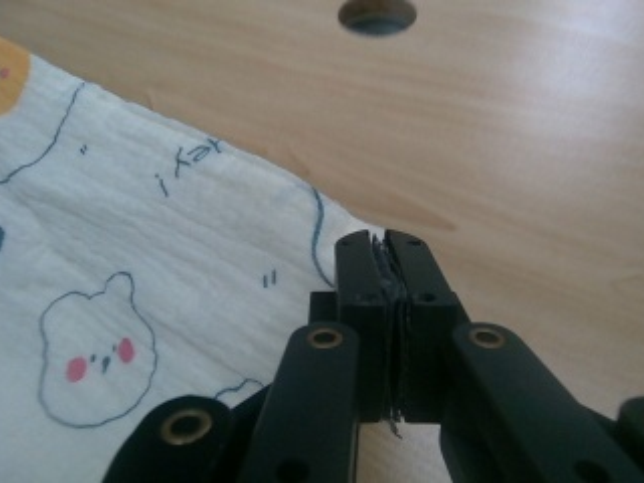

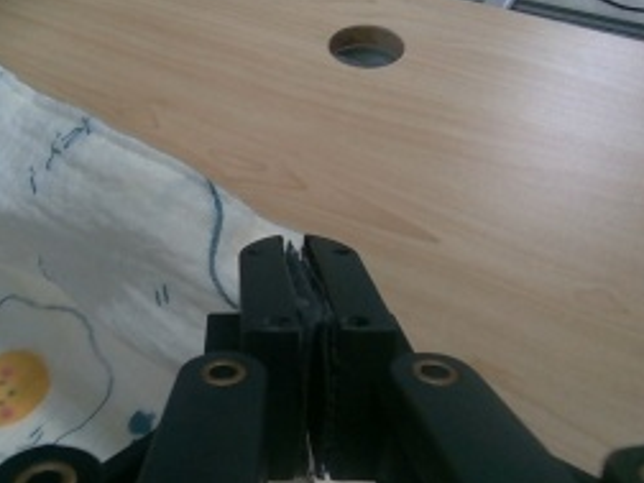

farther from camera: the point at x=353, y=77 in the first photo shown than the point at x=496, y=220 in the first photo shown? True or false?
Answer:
true
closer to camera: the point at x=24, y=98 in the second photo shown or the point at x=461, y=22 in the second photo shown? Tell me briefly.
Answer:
Closer: the point at x=24, y=98 in the second photo shown
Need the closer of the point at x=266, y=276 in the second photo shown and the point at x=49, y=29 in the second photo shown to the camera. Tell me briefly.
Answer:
the point at x=266, y=276 in the second photo shown
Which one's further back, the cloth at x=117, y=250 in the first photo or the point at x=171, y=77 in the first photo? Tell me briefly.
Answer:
The point at x=171, y=77 in the first photo is further away.
